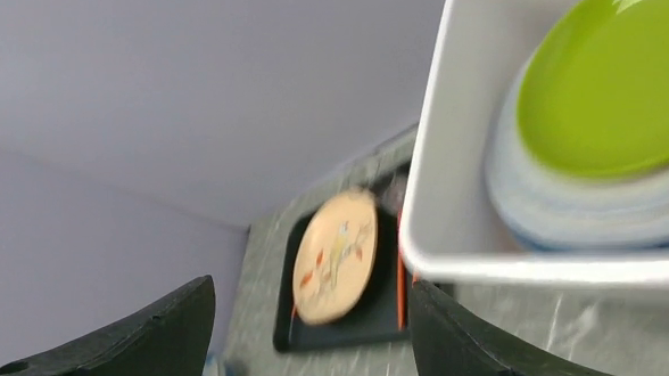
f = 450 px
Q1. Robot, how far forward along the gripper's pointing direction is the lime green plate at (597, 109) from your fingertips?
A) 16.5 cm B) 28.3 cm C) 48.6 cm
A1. A

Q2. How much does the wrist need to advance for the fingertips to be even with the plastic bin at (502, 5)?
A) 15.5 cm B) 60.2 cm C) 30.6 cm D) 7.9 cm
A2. C

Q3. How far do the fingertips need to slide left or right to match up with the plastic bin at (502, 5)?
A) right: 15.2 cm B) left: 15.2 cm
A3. A

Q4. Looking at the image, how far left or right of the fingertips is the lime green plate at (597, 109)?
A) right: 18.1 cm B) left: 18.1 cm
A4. A

